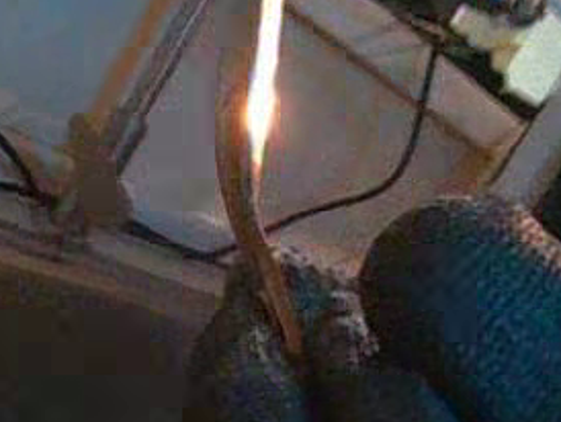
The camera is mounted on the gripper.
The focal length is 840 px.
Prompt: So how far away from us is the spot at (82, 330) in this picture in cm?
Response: about 50.3 centimetres

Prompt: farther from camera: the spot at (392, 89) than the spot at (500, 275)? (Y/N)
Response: Y

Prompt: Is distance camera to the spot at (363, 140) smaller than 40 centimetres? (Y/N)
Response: N

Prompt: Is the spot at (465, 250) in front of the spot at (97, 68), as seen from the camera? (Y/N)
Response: Y

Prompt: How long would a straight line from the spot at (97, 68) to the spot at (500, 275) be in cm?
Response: about 48.2 centimetres

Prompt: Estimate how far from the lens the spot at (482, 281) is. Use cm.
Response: about 8.0 centimetres

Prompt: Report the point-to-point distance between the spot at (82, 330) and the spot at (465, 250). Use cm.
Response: about 44.9 centimetres

